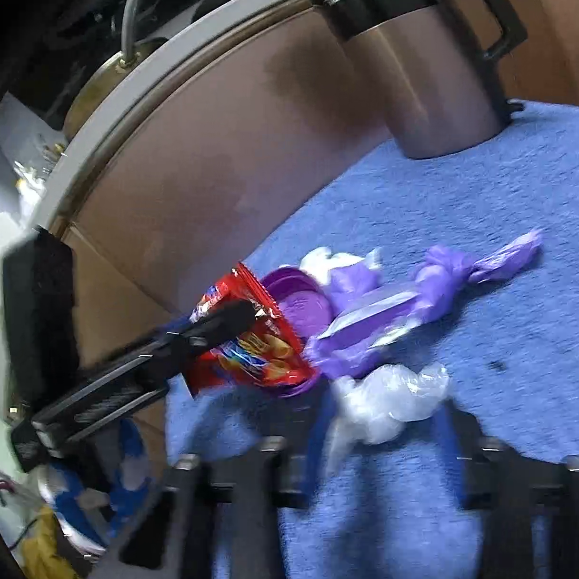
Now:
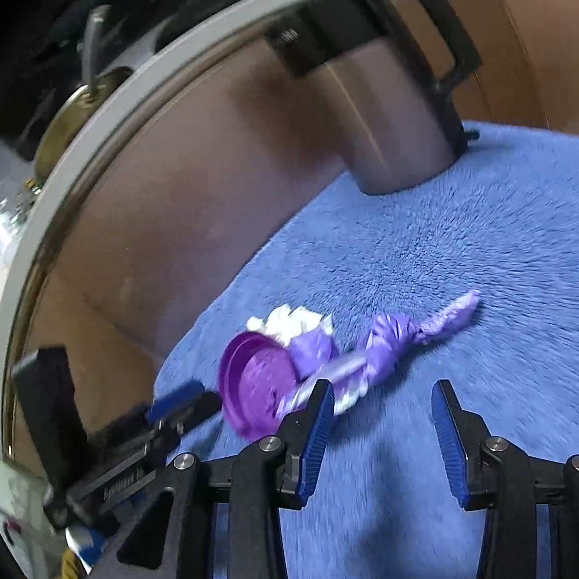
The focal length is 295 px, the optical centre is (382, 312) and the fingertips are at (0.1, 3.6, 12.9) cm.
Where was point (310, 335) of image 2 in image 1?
[351, 269]
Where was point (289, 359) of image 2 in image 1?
[324, 299]
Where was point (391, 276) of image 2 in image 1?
[439, 225]
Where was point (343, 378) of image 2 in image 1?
[390, 308]
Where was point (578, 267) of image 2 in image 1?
out of view
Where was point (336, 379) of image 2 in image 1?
[382, 309]
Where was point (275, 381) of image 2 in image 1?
[305, 325]
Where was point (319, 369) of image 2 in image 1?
[362, 299]
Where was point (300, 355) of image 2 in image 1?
[339, 290]
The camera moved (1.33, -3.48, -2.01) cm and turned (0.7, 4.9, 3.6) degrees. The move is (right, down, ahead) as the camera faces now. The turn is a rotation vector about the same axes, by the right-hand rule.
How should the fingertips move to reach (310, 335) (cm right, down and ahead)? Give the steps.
In image 1: (351, 269)
Lens distortion: small
Without the rotation = (351, 269) rotated by (-0.7, -4.9, -3.6) degrees = (323, 275)
Shift in y = 275 − 335 = -60 px
Pixels from centre = 275 − 312 = -37 px
Depth = (focal length × move down − pixels from centre × move ahead) ÷ shift = (295 × (-3.48) − (-37) × (-2.01)) ÷ (-60) = (-1026.6 − 74.37) ÷ (-60) = -1100.97 ÷ (-60) = 18.3 cm
Right of the camera ≈ -4.6 cm
Down from the camera ≈ 1.5 cm
Offset = (right, down, depth) − fingertips = (-4.6, 1.5, 18.3) − (0.1, 3.6, 12.9) = (-4.7, -2.1, 5.4) cm
Between the fingers? no
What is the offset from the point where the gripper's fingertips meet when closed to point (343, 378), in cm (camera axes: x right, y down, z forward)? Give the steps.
In image 1: (390, 308)
Lens distortion: small
Without the rotation = (390, 308) rotated by (-0.7, -4.9, -3.6) degrees = (365, 312)
Shift in y = 312 − 378 = -66 px
Pixels from centre = 312 − 312 = 0 px
Depth = (focal length × move down − pixels from centre × move ahead) ÷ shift = (295 × (-3.48) − 0 × (-2.01)) ÷ (-66) = (-1026.6 − 0) ÷ (-66) = -1026.6 ÷ (-66) = 15.6 cm
Right of the camera = (x − centre x) × depth ÷ focal length = (343 − 382) × 15.6 ÷ 295 = -2.1 cm
Down from the camera = (y − centre y) × depth ÷ focal length = (378 − 312) × 15.6 ÷ 295 = 3.5 cm
Offset = (right, down, depth) − fingertips = (-2.1, 3.5, 15.6) − (0.1, 3.6, 12.9) = (-2.2, -0.1, 2.7) cm
Between the fingers? no
